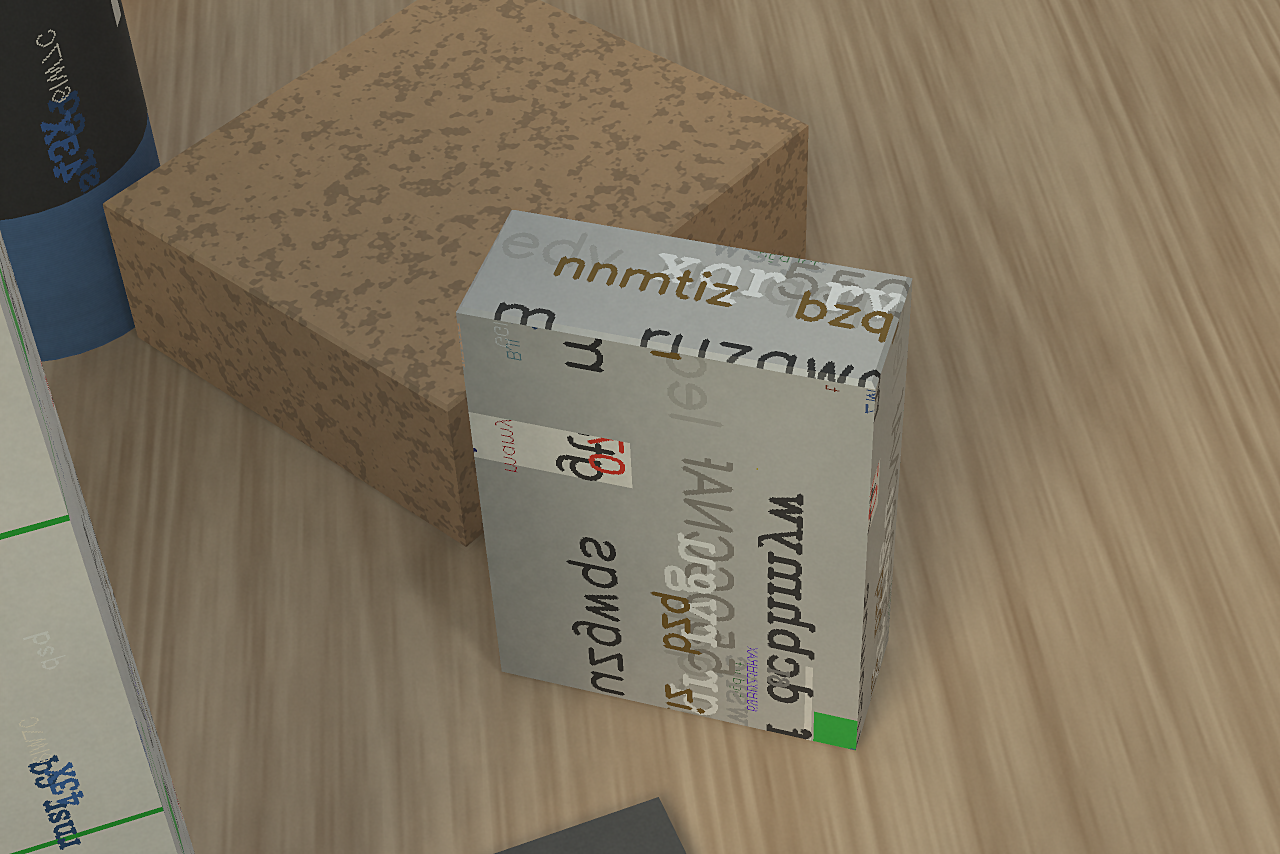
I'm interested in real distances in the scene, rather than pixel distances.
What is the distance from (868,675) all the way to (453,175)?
0.142 meters

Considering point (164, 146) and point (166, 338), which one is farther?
point (164, 146)

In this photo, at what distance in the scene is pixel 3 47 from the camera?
0.429m

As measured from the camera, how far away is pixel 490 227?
0.449 metres

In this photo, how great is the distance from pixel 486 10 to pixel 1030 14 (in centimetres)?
14.8

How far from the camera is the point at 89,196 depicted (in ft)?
1.514

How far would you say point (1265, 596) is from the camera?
42.3 centimetres

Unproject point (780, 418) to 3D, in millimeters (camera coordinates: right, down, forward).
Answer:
(22, -1, 346)

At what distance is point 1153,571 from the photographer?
16.88 inches

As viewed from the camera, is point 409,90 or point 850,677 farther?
point 409,90

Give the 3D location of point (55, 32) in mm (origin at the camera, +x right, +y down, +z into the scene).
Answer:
(-115, -78, 434)

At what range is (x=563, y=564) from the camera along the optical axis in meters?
0.388

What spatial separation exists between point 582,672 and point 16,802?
0.520 feet

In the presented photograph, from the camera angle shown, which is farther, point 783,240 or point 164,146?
point 164,146

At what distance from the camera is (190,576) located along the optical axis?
437 millimetres

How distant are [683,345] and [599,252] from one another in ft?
0.087

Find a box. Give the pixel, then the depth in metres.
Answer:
(405, 206), 0.455 metres

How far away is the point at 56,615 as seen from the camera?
0.804 ft
